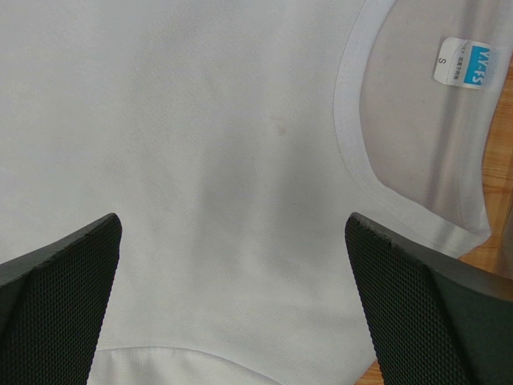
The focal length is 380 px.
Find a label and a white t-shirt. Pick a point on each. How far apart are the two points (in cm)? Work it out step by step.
Label: at (463, 60), depth: about 20.8 cm
White t-shirt: at (186, 99), depth: about 21.9 cm
Offset across the image: about 15.7 cm
Depth offset = 21.9 - 20.8 = 1.1 cm
Total distance = sqrt(offset across the image^2 + depth offset^2) = sqrt(15.7^2 + 1.1^2) = 15.7 cm
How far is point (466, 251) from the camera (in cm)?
22.1
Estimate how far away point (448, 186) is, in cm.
21.7
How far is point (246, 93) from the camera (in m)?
0.217
